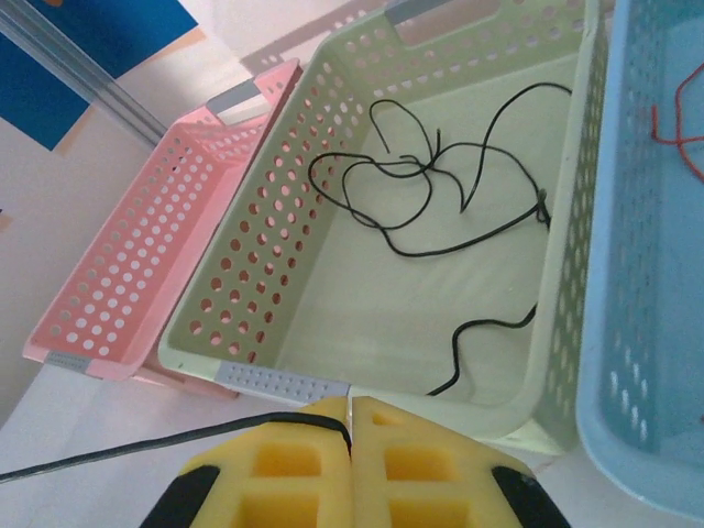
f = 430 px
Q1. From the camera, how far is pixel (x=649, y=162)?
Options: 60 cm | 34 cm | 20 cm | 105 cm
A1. 20 cm

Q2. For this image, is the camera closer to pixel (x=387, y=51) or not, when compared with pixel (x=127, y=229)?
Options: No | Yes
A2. Yes

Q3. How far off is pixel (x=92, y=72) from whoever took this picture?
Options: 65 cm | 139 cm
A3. 65 cm

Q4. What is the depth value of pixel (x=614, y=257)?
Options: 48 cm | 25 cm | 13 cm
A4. 13 cm

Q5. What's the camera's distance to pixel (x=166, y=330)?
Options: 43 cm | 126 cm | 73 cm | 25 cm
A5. 25 cm

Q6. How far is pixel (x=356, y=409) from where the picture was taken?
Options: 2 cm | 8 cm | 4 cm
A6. 8 cm

